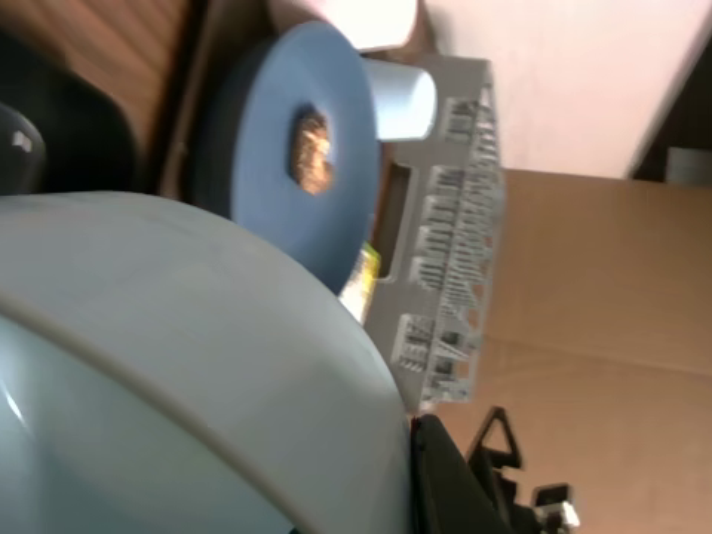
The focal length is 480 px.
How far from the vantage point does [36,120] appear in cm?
19.9

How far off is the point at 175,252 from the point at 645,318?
1.14 metres

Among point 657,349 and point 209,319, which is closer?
point 209,319

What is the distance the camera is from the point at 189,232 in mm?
78

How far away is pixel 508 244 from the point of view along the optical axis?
3.705 ft

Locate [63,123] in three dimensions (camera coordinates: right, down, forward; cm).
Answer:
(-11.3, -5.6, 19.8)

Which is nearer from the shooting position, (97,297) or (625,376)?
(97,297)

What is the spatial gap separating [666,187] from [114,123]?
3.807 ft

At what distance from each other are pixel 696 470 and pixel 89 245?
1188mm

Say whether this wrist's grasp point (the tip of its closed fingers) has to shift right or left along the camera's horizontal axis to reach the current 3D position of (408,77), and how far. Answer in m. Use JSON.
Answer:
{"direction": "right", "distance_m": 0.036}

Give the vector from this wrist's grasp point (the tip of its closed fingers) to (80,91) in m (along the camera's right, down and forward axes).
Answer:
(-0.104, -0.096, 0.083)

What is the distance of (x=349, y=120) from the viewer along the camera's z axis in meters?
0.40

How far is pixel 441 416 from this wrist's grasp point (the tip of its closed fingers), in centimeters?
108.4

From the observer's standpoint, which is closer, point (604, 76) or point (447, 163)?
point (447, 163)

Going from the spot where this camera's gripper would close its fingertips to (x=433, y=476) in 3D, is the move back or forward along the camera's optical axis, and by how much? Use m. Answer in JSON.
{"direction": "back", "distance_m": 0.029}

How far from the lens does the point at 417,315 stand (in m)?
0.56

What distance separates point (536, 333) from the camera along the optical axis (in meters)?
1.07

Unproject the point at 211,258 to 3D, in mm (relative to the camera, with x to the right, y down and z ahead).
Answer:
(-21, -1, 75)

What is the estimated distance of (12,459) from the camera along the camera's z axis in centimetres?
11.2

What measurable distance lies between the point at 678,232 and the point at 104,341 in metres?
1.20

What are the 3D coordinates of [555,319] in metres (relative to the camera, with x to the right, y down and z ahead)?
(0.456, 0.120, 1.061)

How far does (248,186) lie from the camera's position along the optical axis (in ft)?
1.09

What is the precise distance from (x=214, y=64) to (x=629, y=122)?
819 mm

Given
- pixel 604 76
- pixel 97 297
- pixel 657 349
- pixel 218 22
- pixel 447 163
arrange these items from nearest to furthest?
pixel 97 297 < pixel 218 22 < pixel 447 163 < pixel 604 76 < pixel 657 349

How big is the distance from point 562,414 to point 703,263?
0.45m

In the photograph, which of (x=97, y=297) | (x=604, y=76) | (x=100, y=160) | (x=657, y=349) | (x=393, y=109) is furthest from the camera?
(x=657, y=349)

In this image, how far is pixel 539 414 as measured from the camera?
103.7 centimetres
